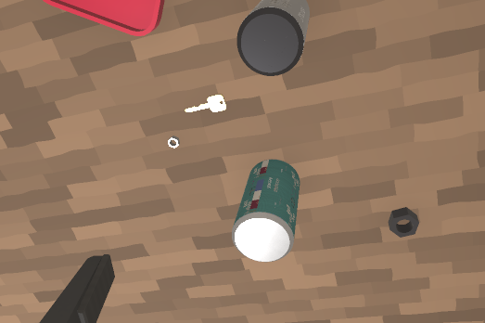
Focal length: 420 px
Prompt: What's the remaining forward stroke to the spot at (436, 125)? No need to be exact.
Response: 37 cm

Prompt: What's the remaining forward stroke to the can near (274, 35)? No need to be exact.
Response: 26 cm

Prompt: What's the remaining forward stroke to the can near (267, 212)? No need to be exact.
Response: 27 cm

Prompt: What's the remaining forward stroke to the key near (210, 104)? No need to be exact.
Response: 40 cm

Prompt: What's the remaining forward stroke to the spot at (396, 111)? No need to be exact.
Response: 37 cm

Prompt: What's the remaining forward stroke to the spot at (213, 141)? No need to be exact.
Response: 40 cm

